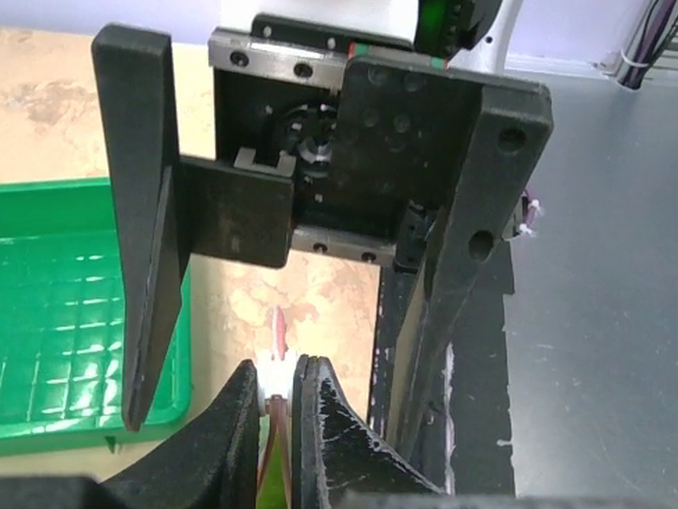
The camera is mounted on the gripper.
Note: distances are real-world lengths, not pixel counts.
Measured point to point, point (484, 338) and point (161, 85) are 16 inches apart.
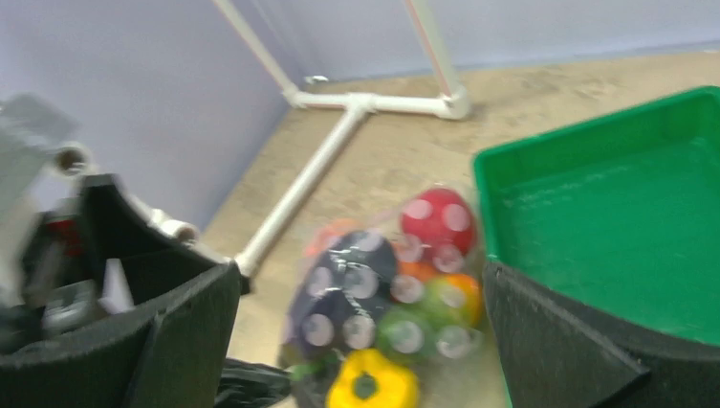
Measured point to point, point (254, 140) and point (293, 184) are 7 inches apart.
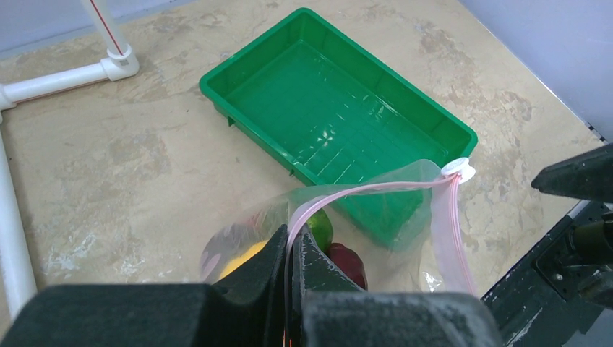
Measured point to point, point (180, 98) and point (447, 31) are 22 inches apart.
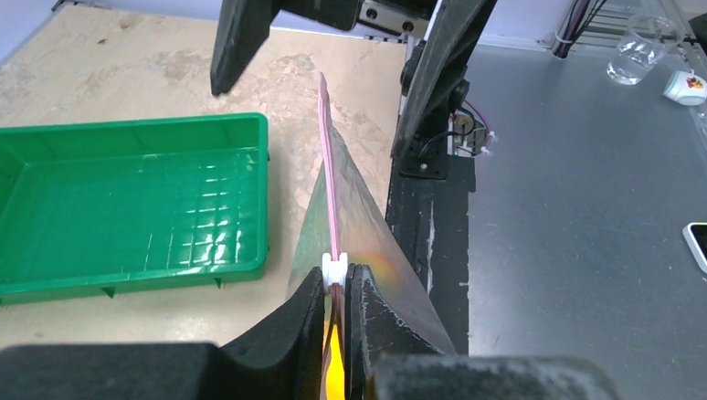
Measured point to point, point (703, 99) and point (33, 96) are 45 inches apart.
